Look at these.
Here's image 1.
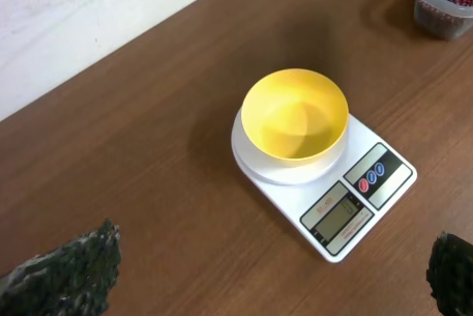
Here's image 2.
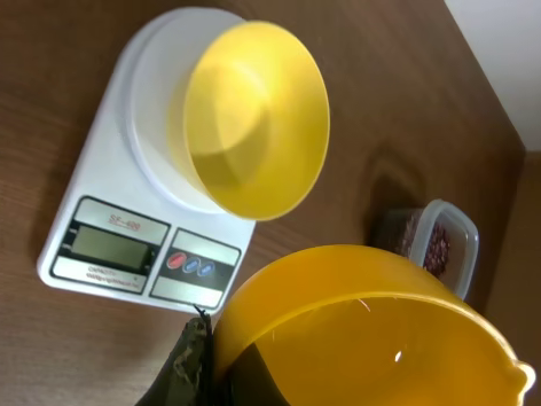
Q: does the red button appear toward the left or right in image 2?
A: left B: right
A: A
